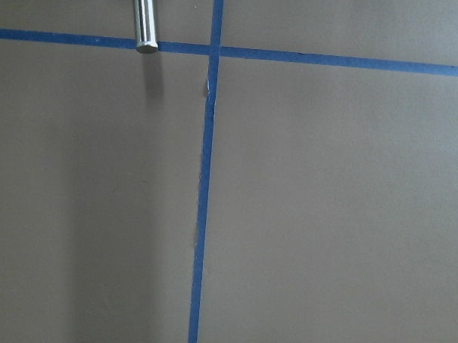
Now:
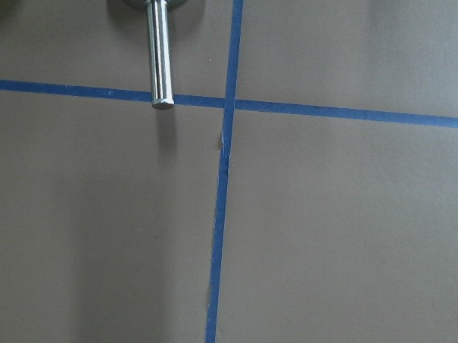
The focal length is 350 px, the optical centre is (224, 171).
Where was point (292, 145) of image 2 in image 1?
[276, 92]
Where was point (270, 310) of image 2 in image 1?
[254, 249]
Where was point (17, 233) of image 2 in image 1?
[12, 177]
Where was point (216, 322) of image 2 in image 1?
[203, 260]
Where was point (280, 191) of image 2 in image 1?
[264, 137]
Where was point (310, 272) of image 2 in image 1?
[291, 214]
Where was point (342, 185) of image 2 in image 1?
[324, 131]
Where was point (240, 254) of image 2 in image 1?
[225, 197]
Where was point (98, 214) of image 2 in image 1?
[89, 160]
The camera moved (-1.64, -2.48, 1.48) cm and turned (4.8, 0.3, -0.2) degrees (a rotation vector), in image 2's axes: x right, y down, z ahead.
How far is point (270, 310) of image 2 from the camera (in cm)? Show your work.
In image 1: (254, 249)
Lens distortion: small
Corrected for the turn = (254, 249) rotated by (-4.8, -0.3, 0.2) degrees = (252, 281)
Shift in y = 281 - 310 = -29 px
Pixels from centre = 281 - 171 = 110 px
Depth = (focal length × move down - pixels from centre × move ahead) / shift = (350 × (-2.48) - 110 × 1.48) / (-29) = (-868 - 162.8) / (-29) = -1030.8 / (-29) = 35.5 cm
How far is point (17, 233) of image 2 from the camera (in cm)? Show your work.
In image 1: (12, 177)
Lens distortion: small
Corrected for the turn = (12, 177) rotated by (-4.8, -0.3, 0.2) degrees = (8, 206)
Shift in y = 206 - 233 = -27 px
Pixels from centre = 206 - 171 = 35 px
Depth = (focal length × move down - pixels from centre × move ahead) / shift = (350 × (-2.48) - 35 × 1.48) / (-27) = (-868 - 51.8) / (-27) = -919.8 / (-27) = 34.1 cm
